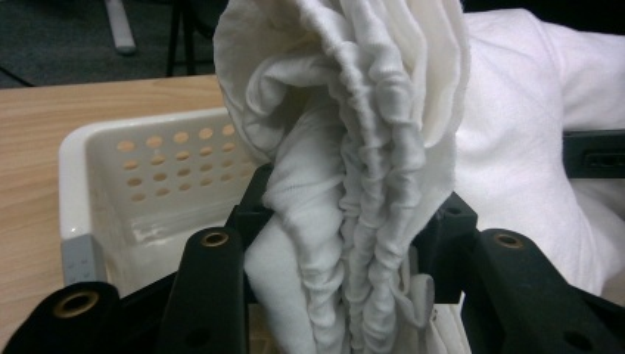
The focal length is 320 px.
* **sensor-to-cloth at column 354, row 214 distance:** 7.3 centimeters
* **basket wall visible:** YES
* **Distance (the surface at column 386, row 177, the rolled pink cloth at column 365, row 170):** Not in the image
